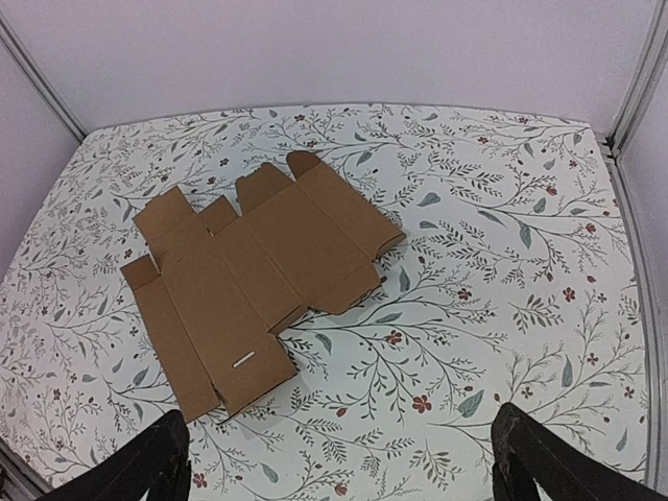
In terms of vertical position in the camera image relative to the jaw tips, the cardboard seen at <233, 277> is further up.
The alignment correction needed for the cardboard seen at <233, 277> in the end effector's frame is 5.0 in left and 5.0 in down.
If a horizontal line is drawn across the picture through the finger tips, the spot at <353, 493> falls below it.
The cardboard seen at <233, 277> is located 14.3 in from the end effector's fingertips.
